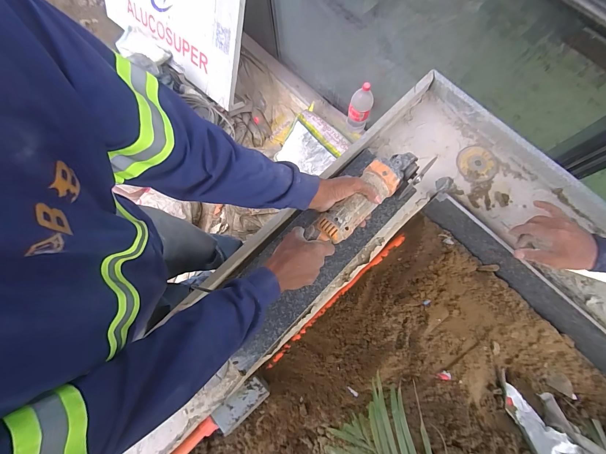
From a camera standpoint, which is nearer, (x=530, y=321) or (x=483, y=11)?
(x=530, y=321)

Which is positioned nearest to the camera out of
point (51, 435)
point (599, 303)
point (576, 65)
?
point (51, 435)

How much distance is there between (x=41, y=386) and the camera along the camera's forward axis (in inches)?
8.81

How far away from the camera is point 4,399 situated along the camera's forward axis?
0.196 m

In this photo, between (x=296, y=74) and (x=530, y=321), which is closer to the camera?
(x=530, y=321)

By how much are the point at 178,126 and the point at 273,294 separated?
278 millimetres

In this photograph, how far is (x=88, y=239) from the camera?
0.275 meters

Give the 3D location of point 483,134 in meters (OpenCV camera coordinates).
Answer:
(0.416, -0.213, 0.669)

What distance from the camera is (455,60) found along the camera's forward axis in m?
1.546

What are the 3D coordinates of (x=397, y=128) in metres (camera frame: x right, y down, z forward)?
(0.224, -0.234, 0.687)

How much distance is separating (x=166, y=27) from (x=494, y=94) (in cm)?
173.6

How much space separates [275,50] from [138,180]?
58.02 inches

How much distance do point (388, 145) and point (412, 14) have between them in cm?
133.9

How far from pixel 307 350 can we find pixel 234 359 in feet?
0.570

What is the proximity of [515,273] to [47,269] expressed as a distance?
74.8 centimetres

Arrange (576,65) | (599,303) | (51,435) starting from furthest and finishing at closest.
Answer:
(576,65) → (599,303) → (51,435)

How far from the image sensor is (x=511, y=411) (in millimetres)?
622

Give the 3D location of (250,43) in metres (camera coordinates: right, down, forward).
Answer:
(-0.279, -0.970, 1.531)

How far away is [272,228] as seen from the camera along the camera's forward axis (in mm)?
606

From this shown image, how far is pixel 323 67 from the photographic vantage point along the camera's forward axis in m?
1.513

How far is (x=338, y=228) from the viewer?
0.537 meters

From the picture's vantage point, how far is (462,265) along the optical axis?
66.1cm

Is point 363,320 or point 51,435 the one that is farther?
point 363,320
